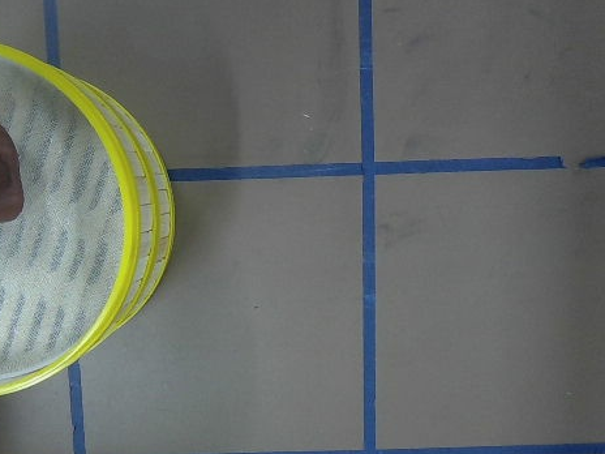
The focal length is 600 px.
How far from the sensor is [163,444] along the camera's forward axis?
0.50 m

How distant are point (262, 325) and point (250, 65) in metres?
0.21

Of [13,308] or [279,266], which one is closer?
[13,308]

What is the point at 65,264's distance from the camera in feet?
1.30

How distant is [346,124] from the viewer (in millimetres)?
478

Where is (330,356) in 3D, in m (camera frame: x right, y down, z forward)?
(0.023, 0.107, 0.495)

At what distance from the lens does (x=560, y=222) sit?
1.606 feet

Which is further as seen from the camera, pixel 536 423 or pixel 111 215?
pixel 536 423

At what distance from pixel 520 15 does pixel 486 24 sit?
0.03 meters

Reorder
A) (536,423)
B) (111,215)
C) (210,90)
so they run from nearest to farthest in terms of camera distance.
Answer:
(111,215) → (210,90) → (536,423)

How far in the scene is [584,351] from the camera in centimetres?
50.0

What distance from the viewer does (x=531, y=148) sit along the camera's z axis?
0.48 metres

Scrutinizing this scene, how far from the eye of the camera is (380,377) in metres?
0.50

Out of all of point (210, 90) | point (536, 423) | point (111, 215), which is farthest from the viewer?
point (536, 423)

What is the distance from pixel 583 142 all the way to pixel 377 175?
163 mm

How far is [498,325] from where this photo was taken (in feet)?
1.63

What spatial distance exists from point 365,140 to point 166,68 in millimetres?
165

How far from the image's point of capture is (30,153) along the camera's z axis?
0.39 meters

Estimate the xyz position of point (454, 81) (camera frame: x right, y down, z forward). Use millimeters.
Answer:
(118, -113, 477)

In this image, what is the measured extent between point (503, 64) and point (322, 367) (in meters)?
0.28

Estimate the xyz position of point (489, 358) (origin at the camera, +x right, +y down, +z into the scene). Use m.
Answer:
(0.154, 0.108, 0.498)

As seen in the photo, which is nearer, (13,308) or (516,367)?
(13,308)

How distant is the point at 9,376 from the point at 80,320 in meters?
0.06
